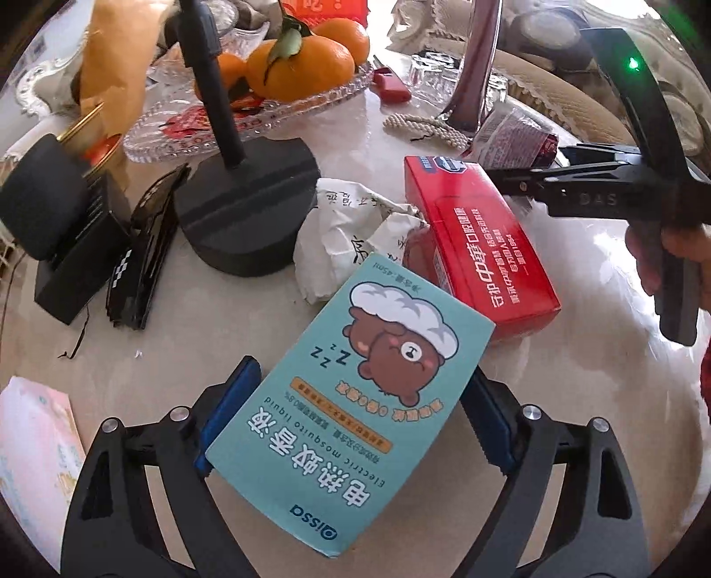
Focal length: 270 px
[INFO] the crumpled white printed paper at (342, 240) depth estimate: 10.3 centimeters
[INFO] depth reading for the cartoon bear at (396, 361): 7.0 centimeters
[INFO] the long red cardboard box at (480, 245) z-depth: 10.5 centimeters
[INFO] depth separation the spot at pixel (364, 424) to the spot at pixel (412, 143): 14.1 centimeters
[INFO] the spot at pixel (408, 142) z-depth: 20.3 centimeters
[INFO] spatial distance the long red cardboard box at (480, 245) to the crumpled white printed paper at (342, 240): 5.7 centimeters
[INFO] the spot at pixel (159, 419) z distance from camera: 10.0 centimeters
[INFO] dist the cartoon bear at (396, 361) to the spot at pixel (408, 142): 19.7 centimeters
